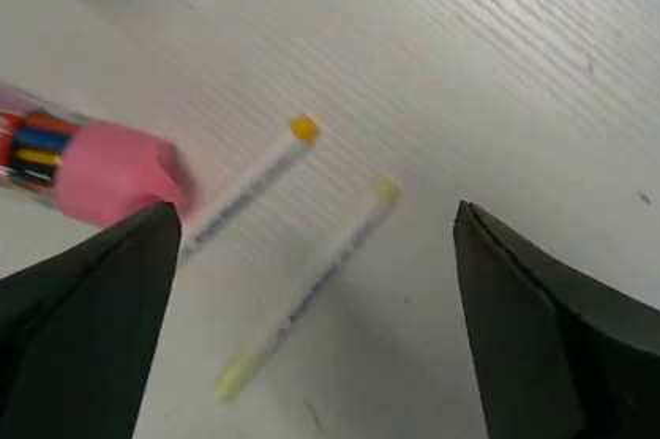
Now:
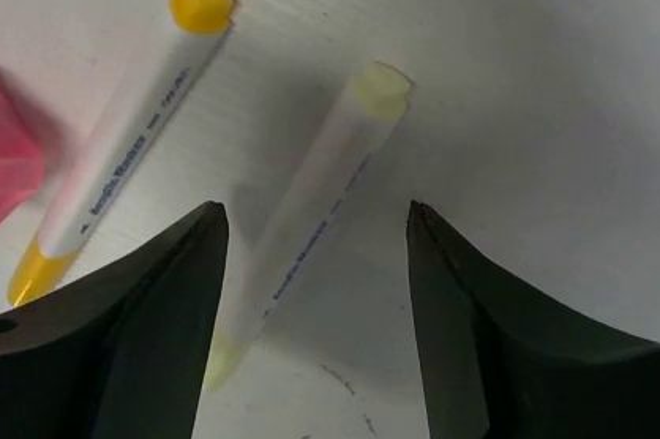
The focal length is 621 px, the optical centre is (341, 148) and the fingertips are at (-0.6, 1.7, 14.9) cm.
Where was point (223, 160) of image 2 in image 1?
[287, 226]
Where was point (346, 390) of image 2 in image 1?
[315, 426]
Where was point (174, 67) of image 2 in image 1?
[280, 156]
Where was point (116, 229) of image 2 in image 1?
[204, 259]
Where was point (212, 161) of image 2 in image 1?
[280, 226]
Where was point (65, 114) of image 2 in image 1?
[203, 178]
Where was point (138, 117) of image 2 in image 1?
[250, 182]
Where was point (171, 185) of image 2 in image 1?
[250, 234]
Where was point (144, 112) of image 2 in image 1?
[253, 179]
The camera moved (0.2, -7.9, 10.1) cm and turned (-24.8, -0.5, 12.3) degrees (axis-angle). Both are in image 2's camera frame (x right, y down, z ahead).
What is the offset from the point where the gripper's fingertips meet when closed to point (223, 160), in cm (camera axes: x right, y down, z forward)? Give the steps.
Match in image 1: (287, 226)
Lens distortion: small
With the camera's turn undone = (287, 226) rotated by (24.8, 0.5, -12.3) degrees = (279, -37)
Shift in y = -37 − 160 = -197 px
Pixels from centre = -37 − 148 = -185 px
Depth = (focal length × move down − pixels from centre × move ahead) / shift = (621 × (-7.9) − (-185) × 10.1) / (-197) = (-4905.9 − (-1868.5)) / (-197) = -3037.4 / (-197) = 15.4 cm
Right of the camera = (x − centre x) × depth / focal length = (223 − 341) × 15.4 / 621 = -2.9 cm
Down from the camera = (y − centre y) × depth / focal length = (160 − 148) × 15.4 / 621 = 0.3 cm
Offset = (right, down, depth) − fingertips = (-2.9, 0.3, 15.4) − (-0.6, 1.7, 14.9) = (-2.3, -1.4, 0.5) cm
If I closed now, would that point be between the fingertips? maybe
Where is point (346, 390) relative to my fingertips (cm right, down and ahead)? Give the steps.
Match in image 1: (315, 426)
Lens distortion: small
With the camera's turn undone = (315, 426) rotated by (24.8, 0.5, -12.3) degrees = (350, 141)
Shift in y = 141 − 390 = -249 px
Pixels from centre = 141 − 148 = -7 px
Depth = (focal length × move down − pixels from centre × move ahead) / shift = (621 × (-7.9) − (-7) × 10.1) / (-249) = (-4905.9 − (-70.7)) / (-249) = -4835.2 / (-249) = 19.4 cm
Right of the camera = (x − centre x) × depth / focal length = (346 − 341) × 19.4 / 621 = 0.2 cm
Down from the camera = (y − centre y) × depth / focal length = (390 − 148) × 19.4 / 621 = 7.6 cm
Offset = (right, down, depth) − fingertips = (0.2, 7.6, 19.4) − (-0.6, 1.7, 14.9) = (0.8, 5.9, 4.5) cm
If I closed now, would that point be between the fingertips? no
